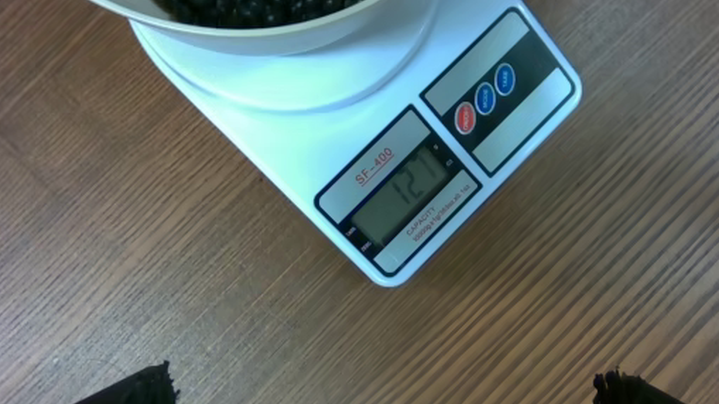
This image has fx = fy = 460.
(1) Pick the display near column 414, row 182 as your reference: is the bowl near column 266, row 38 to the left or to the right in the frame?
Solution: left
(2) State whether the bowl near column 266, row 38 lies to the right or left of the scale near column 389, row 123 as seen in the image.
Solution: left
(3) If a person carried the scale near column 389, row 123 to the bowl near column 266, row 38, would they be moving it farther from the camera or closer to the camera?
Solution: closer
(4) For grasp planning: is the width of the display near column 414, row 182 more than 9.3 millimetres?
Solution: yes
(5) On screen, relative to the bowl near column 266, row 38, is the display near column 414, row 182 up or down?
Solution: down
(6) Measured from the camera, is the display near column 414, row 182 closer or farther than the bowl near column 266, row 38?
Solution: farther
